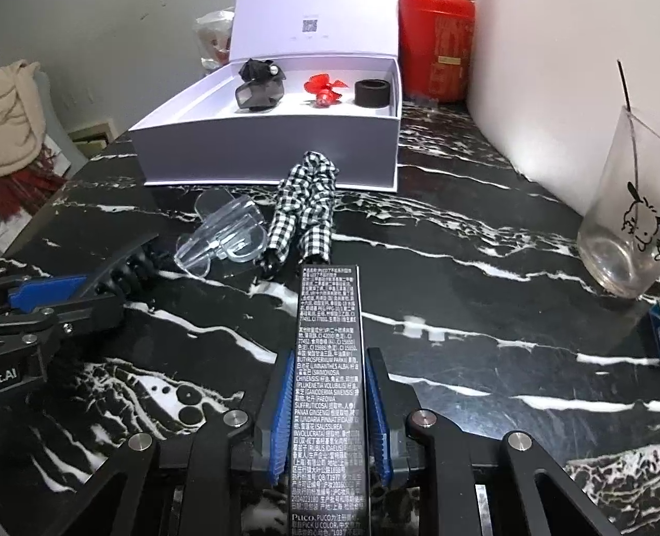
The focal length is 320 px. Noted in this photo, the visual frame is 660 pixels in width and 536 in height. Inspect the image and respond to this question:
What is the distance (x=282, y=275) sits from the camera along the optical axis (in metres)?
0.179

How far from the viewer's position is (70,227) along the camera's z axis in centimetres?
22.7

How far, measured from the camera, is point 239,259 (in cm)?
18.3

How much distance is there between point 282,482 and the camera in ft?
0.347

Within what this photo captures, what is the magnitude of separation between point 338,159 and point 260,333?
0.131 m

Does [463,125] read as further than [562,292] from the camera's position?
Yes

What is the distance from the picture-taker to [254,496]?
102mm

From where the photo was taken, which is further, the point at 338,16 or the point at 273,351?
the point at 338,16

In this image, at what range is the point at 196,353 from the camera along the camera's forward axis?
14.6cm

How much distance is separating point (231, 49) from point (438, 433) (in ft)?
1.546

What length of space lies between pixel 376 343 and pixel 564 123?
9.08 inches

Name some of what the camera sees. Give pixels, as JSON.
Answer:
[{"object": "cartoon glass", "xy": [648, 228]}, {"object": "checked fabric tie", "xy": [311, 208]}]

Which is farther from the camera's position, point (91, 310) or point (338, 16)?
point (338, 16)

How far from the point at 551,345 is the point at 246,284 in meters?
0.173

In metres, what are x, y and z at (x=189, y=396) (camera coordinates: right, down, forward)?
(-0.066, 0.060, 0.131)

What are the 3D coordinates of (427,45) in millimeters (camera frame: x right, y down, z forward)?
(118, -269, 306)

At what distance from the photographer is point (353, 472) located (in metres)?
0.085

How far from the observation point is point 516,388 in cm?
12.6
